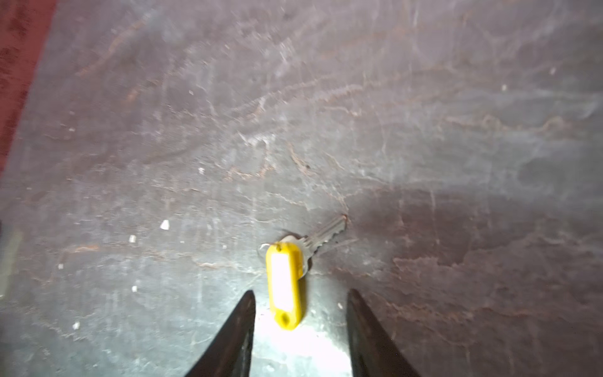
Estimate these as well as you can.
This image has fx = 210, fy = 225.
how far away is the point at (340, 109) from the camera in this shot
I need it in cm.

14.1 cm.

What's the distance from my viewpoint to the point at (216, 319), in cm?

15.4 cm.

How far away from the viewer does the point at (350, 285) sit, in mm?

120 mm.

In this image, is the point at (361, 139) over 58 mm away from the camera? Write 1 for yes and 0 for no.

1

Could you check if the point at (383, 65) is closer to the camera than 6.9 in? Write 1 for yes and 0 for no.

1

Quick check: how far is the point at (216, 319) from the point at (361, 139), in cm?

15.6 cm.

